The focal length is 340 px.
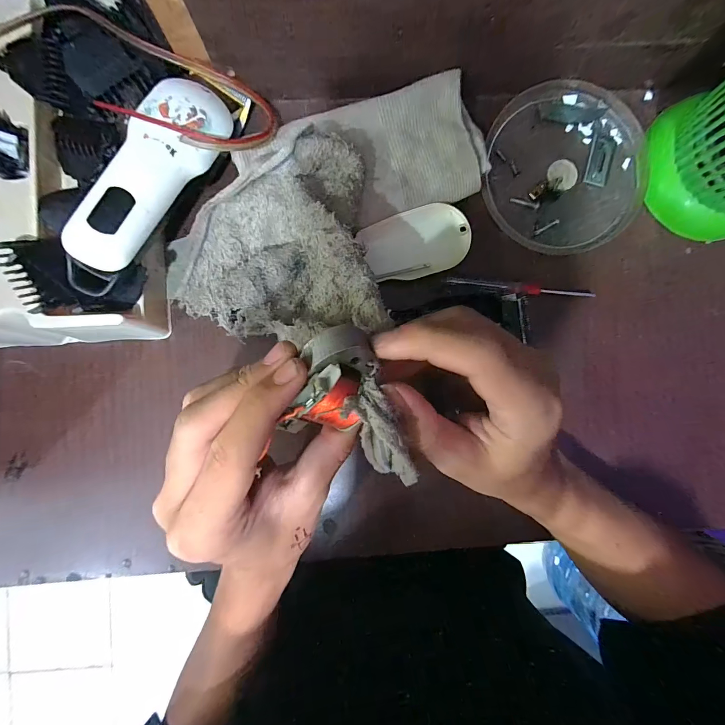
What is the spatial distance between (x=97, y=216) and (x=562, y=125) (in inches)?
13.84

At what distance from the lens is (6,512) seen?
0.843 feet

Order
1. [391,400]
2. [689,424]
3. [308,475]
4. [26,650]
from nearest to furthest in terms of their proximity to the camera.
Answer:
[391,400], [308,475], [689,424], [26,650]

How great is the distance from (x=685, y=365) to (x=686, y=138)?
0.598 feet

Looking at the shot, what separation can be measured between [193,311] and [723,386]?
1.476ft

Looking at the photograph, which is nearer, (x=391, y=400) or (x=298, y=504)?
(x=391, y=400)

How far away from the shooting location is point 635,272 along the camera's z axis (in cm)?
28.3

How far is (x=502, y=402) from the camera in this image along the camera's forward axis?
135mm

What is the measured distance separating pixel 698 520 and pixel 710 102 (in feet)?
1.073

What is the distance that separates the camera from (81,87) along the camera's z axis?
0.719 feet

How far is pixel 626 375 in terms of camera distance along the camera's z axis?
29.1cm

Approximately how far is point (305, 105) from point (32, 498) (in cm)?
37.8

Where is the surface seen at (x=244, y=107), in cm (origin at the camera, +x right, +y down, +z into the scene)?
(-9.1, -19.8, 26.0)

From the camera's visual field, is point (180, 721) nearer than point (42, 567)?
Yes

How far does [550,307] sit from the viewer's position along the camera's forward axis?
291 mm

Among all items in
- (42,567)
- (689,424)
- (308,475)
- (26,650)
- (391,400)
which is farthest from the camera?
(26,650)

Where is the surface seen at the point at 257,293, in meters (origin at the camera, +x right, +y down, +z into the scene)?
(-0.073, -0.048, 0.234)

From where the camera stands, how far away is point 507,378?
0.128 m

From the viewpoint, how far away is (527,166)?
11.02 inches

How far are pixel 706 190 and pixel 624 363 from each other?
0.461 feet

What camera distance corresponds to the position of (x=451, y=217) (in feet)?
0.876

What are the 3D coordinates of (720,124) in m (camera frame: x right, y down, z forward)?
(0.246, -0.163, 0.230)

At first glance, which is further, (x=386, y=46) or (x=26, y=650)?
(x=26, y=650)
